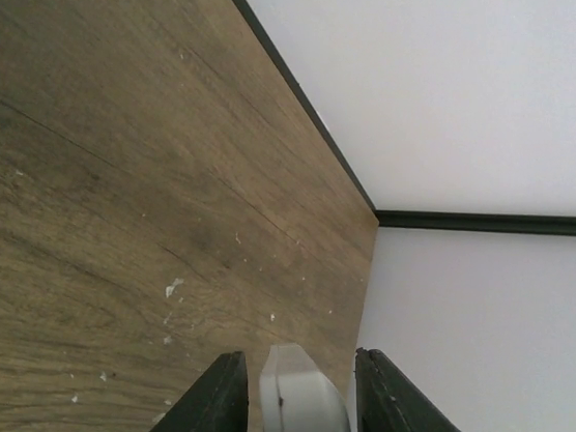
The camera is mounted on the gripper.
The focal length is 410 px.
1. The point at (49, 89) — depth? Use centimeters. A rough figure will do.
26 centimeters
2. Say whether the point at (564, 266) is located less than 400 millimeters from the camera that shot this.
no
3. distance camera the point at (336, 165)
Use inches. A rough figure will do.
26 inches
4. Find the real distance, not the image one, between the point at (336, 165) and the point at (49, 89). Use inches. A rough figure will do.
18 inches
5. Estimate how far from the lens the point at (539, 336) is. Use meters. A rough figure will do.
0.68 meters
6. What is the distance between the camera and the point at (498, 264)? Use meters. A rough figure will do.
0.76 meters
